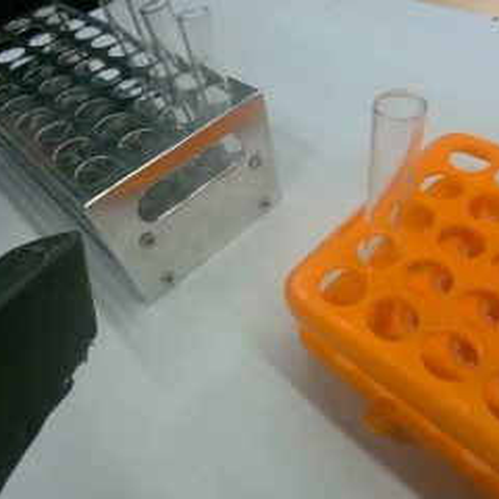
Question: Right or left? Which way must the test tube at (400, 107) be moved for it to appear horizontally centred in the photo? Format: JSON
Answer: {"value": "left"}

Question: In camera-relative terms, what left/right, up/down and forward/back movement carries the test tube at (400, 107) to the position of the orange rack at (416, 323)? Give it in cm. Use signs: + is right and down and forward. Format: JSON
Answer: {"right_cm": 1, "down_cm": 7, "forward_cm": 3}

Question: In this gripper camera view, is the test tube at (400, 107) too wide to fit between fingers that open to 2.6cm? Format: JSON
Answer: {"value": false}

